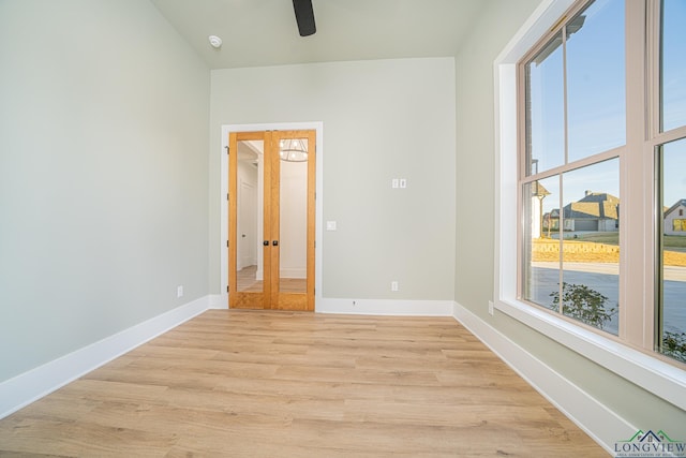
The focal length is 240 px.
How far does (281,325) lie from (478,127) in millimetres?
3012

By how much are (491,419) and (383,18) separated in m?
3.49

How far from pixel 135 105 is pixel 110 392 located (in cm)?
232

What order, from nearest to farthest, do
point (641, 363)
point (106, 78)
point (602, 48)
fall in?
point (641, 363), point (602, 48), point (106, 78)

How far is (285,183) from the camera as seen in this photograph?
327 cm

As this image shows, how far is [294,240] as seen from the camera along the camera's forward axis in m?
3.30

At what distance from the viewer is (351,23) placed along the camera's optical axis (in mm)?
2578

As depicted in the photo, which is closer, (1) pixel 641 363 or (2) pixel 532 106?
(1) pixel 641 363

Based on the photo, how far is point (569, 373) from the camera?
142 centimetres

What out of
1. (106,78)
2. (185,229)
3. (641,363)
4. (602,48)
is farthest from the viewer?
(185,229)

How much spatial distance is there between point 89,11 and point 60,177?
1314 millimetres

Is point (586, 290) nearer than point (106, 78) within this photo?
Yes

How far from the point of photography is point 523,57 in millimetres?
2000

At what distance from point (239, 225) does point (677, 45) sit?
12.4ft

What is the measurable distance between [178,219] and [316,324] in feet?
6.51

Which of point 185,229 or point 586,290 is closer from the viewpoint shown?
point 586,290

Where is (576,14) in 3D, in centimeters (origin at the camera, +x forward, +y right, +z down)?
(153, 147, -135)

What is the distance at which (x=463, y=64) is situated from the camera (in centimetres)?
284

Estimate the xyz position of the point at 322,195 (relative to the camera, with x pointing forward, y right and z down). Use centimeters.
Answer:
(322, -28, -44)

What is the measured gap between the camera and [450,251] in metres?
3.10

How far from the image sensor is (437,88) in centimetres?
310

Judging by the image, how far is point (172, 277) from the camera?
2684mm

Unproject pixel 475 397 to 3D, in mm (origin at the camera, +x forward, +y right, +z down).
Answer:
(1557, 848, 1078)
